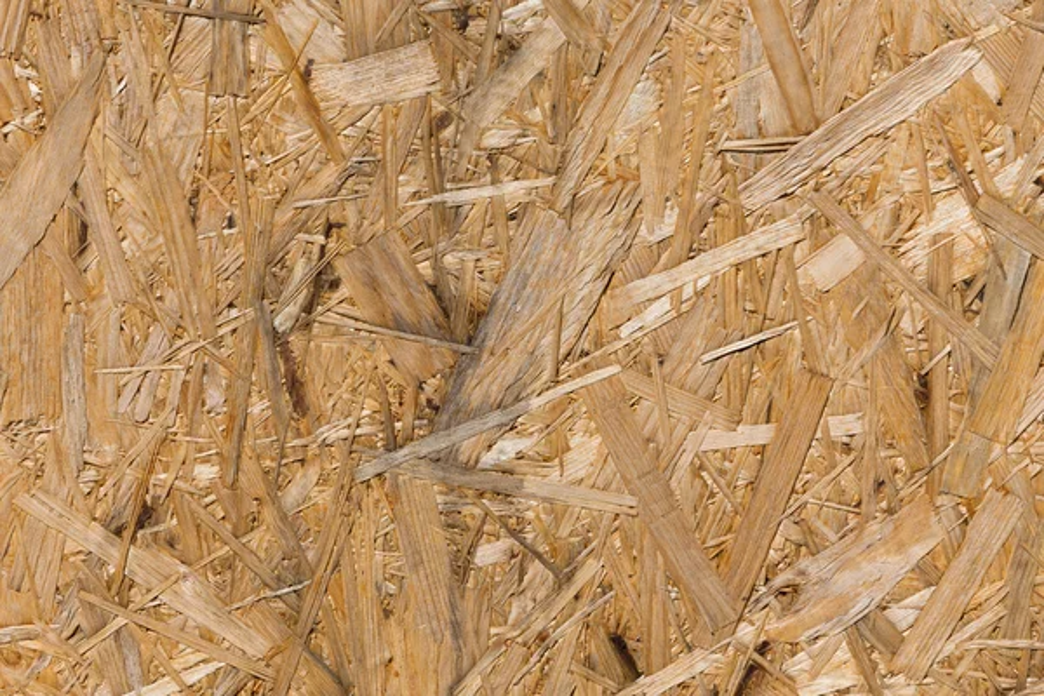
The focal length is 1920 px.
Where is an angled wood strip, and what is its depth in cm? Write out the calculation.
Pixel: (538, 303)
Endpoints: (448, 453), (625, 185)
Size in pixels = sqrt((625 - 448)**2 + (453 - 185)**2) = 321 px
Real size ~ 9.5 cm
Distance from the camera = focal length * real size / size in pixels = 1920 * 9.5 / 321 = 56.8 cm
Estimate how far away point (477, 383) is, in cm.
56.7
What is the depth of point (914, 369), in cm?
56.7
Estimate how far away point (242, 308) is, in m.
0.572
